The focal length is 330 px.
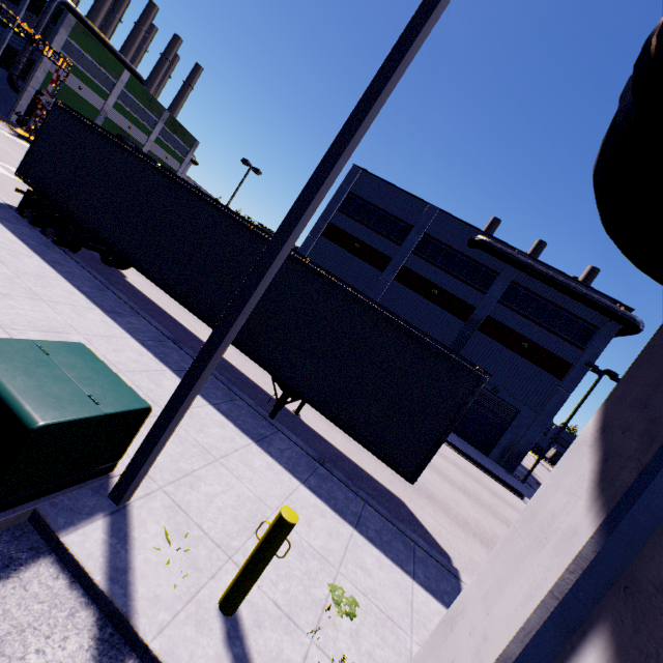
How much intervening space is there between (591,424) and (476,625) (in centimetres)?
190

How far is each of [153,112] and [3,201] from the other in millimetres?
56711

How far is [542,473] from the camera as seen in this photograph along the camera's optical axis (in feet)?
151

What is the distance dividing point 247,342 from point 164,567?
5361 millimetres

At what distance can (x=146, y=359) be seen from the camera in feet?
23.3

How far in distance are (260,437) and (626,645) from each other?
6124 mm

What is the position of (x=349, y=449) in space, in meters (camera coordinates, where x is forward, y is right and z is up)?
(10.35, 0.57, -3.67)

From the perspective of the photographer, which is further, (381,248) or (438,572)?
(381,248)

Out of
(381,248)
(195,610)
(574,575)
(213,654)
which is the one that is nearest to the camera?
(574,575)

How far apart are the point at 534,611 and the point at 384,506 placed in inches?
259

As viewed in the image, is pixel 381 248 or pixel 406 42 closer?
pixel 406 42

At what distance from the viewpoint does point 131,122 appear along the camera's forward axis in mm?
52469

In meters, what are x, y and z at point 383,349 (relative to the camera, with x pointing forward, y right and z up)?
(7.44, 1.17, -0.41)

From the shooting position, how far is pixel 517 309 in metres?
26.1

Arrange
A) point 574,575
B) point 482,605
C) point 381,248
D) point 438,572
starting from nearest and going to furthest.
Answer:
point 574,575 → point 482,605 → point 438,572 → point 381,248

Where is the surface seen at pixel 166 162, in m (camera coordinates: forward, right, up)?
(60.88, -30.34, 31.10)

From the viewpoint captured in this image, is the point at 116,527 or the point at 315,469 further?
the point at 315,469

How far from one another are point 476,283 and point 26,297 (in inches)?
1081

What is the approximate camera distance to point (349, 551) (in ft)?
17.7

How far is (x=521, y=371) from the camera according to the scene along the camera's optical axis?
25.6m

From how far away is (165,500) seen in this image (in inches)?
163

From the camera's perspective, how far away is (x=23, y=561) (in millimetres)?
2875

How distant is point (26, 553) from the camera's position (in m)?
2.94
